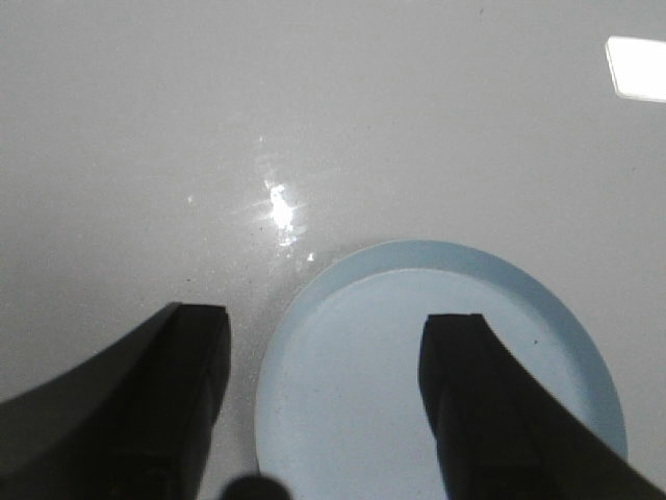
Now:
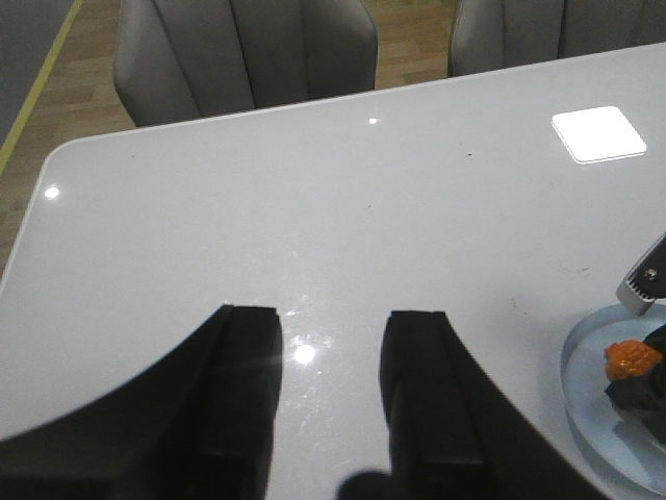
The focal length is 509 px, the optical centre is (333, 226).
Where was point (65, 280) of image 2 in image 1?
out of view
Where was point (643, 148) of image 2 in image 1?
out of view
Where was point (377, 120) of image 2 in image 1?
out of view
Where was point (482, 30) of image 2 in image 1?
out of view
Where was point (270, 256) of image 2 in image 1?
[315, 22]
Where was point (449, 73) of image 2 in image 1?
out of view
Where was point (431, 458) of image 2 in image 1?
on the gripper
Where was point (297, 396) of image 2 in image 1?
[321, 240]
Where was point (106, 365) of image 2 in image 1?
[22, 112]
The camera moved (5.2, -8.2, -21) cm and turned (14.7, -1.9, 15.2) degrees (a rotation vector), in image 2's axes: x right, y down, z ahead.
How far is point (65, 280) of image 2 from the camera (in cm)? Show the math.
In image 1: out of view, so can't triangulate
Depth by eye ~ 64.0 cm
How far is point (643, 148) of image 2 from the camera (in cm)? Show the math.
In image 1: out of view, so can't triangulate
Depth by eye ~ 68.2 cm
